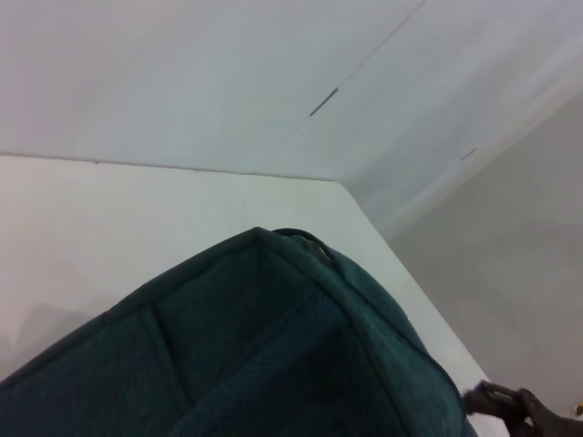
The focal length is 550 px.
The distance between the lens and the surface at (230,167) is 62.0 centimeters.
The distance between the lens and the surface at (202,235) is 51.8 centimeters.
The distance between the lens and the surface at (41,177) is 41.2 centimeters.
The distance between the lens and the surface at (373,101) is 69.4 centimeters.
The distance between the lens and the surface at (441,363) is 73.5 centimeters.
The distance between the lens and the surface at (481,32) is 70.6 centimeters.
